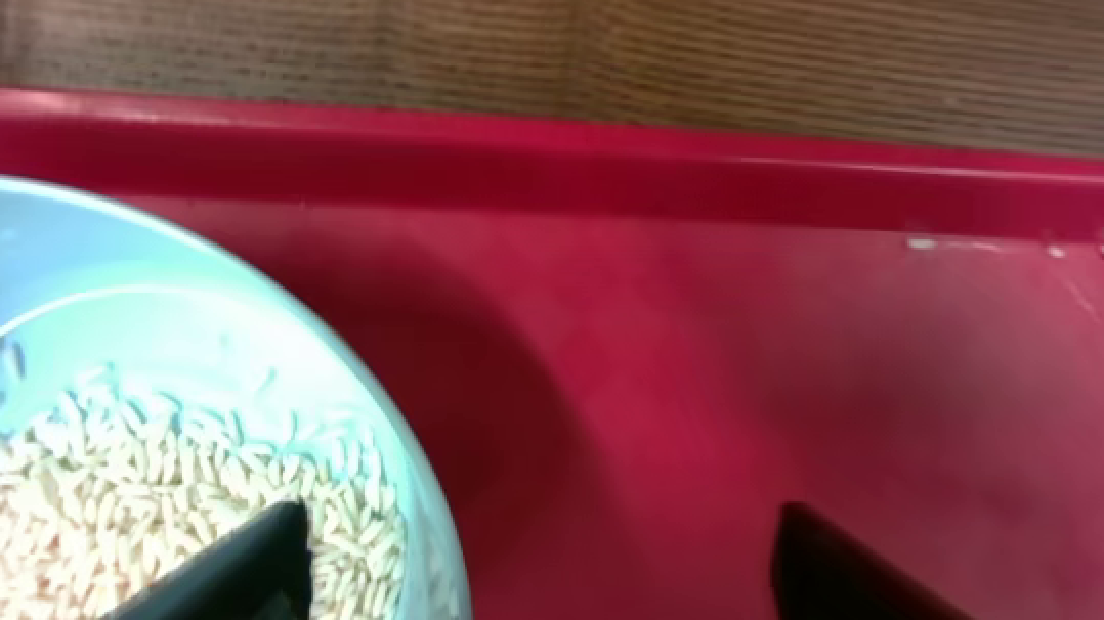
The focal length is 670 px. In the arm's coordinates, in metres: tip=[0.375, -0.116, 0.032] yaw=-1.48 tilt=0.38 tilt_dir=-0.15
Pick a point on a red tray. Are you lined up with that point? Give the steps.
Red tray: at (730, 361)
Where the gripper would land: (522, 454)
Gap right in the image ≈ 0.042 m
Gap up in the image ≈ 0.019 m
Image right, in the arm's axes = (cos(yaw), sin(yaw)) = (cos(-1.48), sin(-1.48)) = (0.091, -0.996)
Image up, in the arm's axes = (-sin(yaw), cos(yaw)) = (0.996, 0.091)
Move = gap right * image right + gap up * image up = 0.042 * (0.091, -0.996) + 0.019 * (0.996, 0.091) = (0.023, -0.040) m
New position = tip + move = (0.375, -0.116) + (0.023, -0.040) = (0.398, -0.156) m
Distance to move = sqrt(0.023^2 + (-0.040)^2) = 0.046 m
Lined up (within 0.02 m)? 0.046 >= 0.02, so no
